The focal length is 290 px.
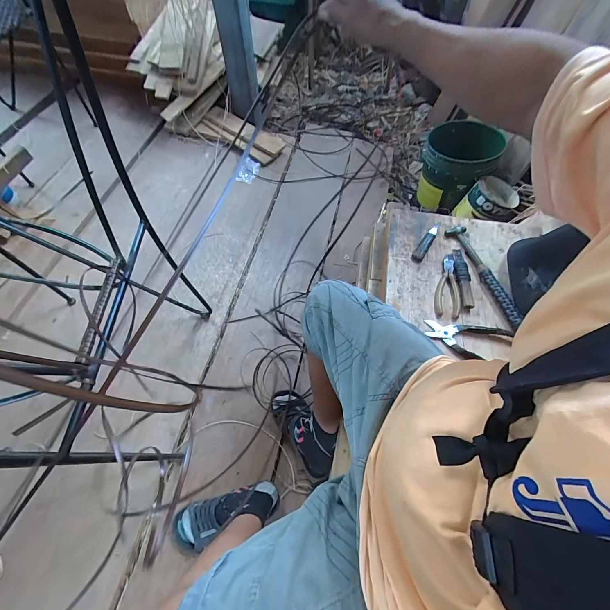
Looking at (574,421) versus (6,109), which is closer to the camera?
(574,421)

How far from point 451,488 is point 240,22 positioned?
1639 mm

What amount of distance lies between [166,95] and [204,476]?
1.43 meters

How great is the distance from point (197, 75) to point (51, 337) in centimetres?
119.9

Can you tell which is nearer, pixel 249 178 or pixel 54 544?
pixel 54 544

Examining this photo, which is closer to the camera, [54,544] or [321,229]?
[54,544]

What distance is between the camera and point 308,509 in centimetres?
43.4

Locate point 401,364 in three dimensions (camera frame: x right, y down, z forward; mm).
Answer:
(154, 96, 468)

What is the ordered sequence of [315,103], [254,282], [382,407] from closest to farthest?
1. [382,407]
2. [254,282]
3. [315,103]

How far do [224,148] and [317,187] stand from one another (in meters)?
0.47

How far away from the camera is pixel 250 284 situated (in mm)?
1038

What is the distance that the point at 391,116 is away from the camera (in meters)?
1.94

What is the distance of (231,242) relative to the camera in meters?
1.12

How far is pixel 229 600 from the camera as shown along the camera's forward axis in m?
0.33

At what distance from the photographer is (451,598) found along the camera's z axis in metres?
0.24

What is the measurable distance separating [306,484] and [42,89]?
6.468 ft

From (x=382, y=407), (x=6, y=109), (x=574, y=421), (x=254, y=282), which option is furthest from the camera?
(x=6, y=109)

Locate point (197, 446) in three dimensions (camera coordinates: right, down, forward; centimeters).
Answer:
(-28.6, 37.4, 77.9)

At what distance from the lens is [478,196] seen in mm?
1107

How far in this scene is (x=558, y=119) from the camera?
27.6 cm

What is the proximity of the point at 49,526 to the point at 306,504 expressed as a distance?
26.01 inches

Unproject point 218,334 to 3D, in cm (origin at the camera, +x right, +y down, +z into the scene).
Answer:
(-27.7, 9.5, 94.3)

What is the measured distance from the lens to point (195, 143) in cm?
131.7
